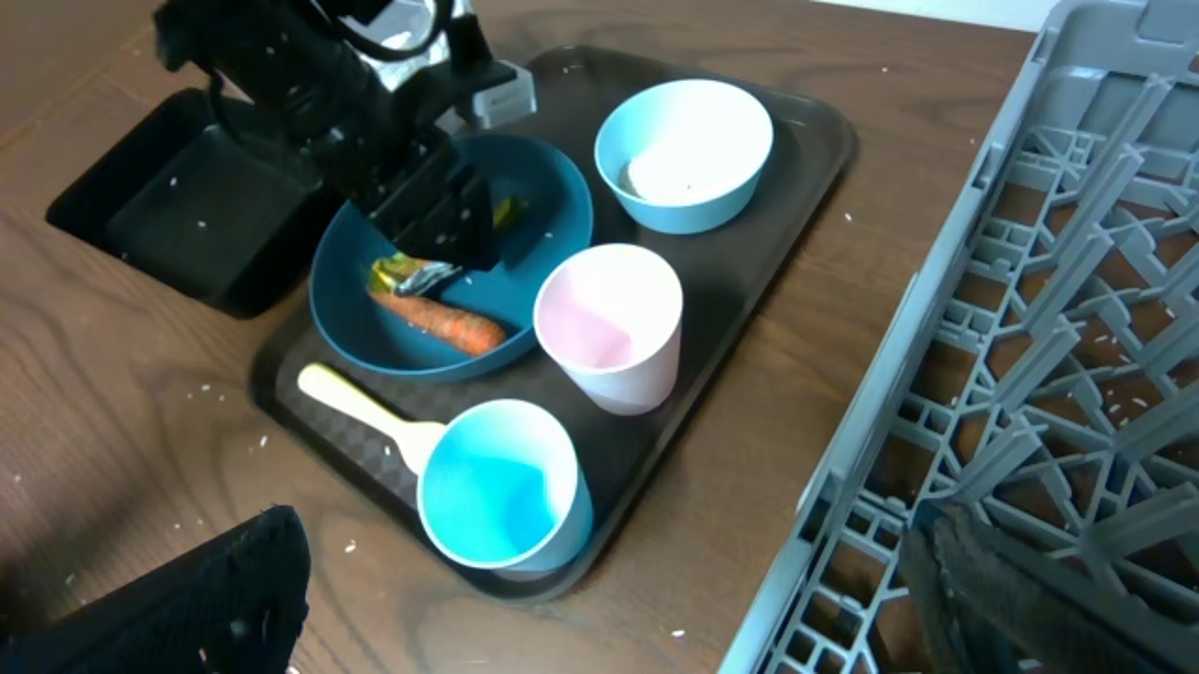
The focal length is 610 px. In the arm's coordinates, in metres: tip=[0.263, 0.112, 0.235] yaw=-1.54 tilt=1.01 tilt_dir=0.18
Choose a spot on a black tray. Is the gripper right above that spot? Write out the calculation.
Black tray: pixel (725, 261)
Going straight down, the gripper lands at: (706, 668)
Error right in the picture ≈ 0.034 m
Error up in the picture ≈ 0.242 m
Picture right, in the arm's axes = (cos(yaw), sin(yaw)) = (cos(-1.54), sin(-1.54)) = (0.031, -1.000)
Picture up, in the arm's axes = (-sin(yaw), cos(yaw)) = (1.000, 0.031)
Move = error right × picture right + error up × picture up = 0.034 × (0.031, -1.000) + 0.242 × (1.000, 0.031) = (0.243, -0.026) m
New position = tip + move = (0.263, 0.112) + (0.243, -0.026) = (0.506, 0.086) m
Distance to move = √(0.243² + (-0.026)²) = 0.244 m
Lined up (within 0.02 m)? 0.244 ≥ 0.02, so no
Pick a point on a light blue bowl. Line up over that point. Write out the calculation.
Light blue bowl: pixel (701, 118)
Going straight down, the gripper lands at: (706, 668)
Error right in the picture ≈ 0.030 m
Error up in the picture ≈ 0.350 m
Picture right, in the arm's axes = (cos(yaw), sin(yaw)) = (cos(-1.54), sin(-1.54)) = (0.031, -1.000)
Picture up, in the arm's axes = (-sin(yaw), cos(yaw)) = (1.000, 0.031)
Move = error right × picture right + error up × picture up = 0.030 × (0.031, -1.000) + 0.350 × (1.000, 0.031) = (0.351, -0.019) m
New position = tip + move = (0.263, 0.112) + (0.351, -0.019) = (0.614, 0.093) m
Distance to move = √(0.351² + (-0.019)²) = 0.352 m
Lined up before the move (within 0.02 m)? 0.352 ≥ 0.02, so no
